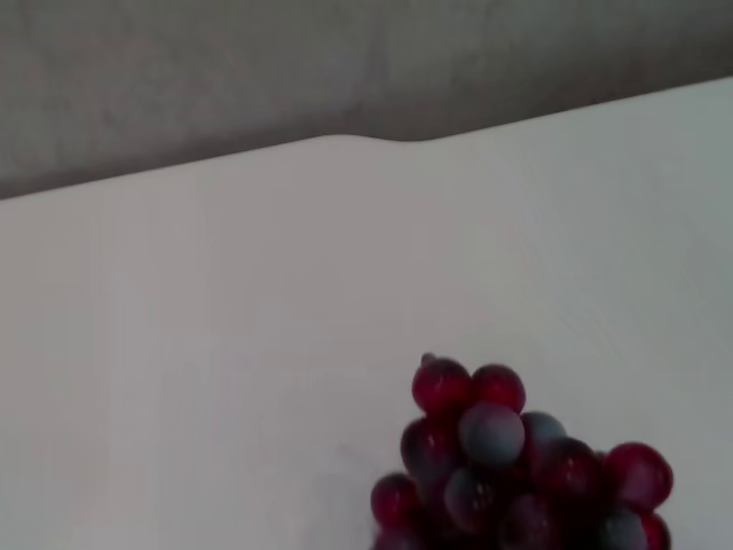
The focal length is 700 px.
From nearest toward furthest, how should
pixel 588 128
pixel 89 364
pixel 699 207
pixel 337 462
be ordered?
pixel 337 462, pixel 89 364, pixel 699 207, pixel 588 128

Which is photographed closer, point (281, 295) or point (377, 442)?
point (377, 442)

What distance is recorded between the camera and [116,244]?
364 millimetres

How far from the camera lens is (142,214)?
37.7 cm

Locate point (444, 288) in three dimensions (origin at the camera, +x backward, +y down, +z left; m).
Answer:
(-0.331, 0.005, -0.041)

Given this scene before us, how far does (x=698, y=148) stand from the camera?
15.27 inches

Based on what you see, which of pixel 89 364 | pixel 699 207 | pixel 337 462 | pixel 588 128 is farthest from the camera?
pixel 588 128

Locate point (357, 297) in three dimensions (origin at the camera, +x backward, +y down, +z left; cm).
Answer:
(-33.0, 0.9, 0.0)

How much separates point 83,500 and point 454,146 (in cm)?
26.4

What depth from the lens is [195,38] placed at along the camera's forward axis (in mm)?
342

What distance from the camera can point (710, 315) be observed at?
311mm

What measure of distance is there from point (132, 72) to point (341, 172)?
0.390 feet

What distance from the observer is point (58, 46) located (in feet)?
1.086

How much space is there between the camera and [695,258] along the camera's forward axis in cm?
33.4

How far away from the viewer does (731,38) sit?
0.413m

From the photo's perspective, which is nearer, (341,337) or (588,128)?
(341,337)

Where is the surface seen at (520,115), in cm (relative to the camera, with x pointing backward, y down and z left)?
(-42.5, -9.9, -9.8)

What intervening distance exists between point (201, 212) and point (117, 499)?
16.0 cm

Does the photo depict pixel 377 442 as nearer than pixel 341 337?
Yes

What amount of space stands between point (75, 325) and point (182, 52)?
0.468 ft

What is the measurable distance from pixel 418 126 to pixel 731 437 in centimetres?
23.4

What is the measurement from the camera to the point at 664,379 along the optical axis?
290 millimetres

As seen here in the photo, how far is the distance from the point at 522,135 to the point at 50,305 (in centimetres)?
26.9
